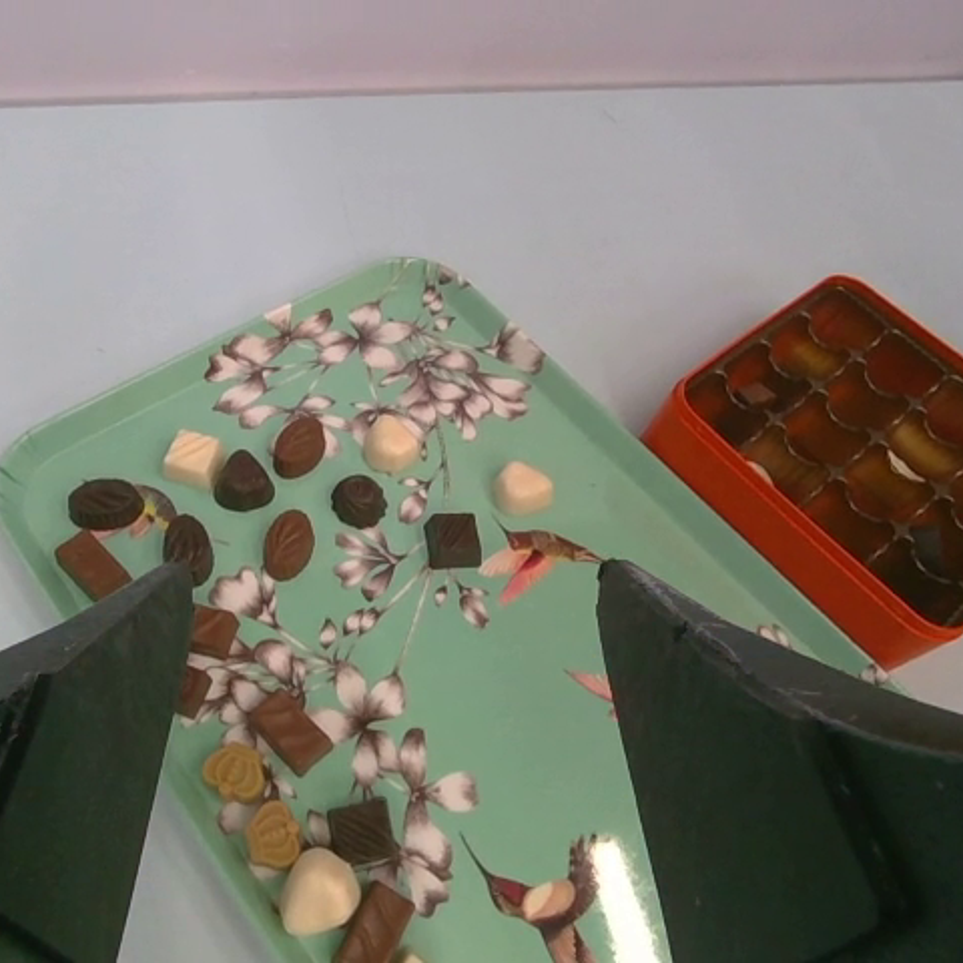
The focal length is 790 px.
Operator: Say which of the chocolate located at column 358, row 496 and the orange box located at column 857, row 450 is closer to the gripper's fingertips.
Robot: the chocolate
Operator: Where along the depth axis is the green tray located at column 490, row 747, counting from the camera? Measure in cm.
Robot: about 36.3 centimeters
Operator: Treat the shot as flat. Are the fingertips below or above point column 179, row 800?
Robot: above
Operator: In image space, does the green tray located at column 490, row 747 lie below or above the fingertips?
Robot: below
